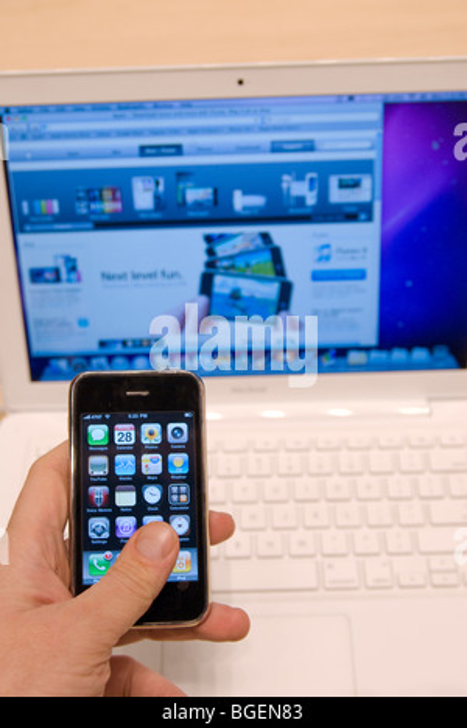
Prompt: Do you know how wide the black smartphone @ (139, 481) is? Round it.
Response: about 6 centimetres

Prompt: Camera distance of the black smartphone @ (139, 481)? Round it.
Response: about 39 centimetres

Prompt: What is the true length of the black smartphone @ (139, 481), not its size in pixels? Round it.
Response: about 11 centimetres

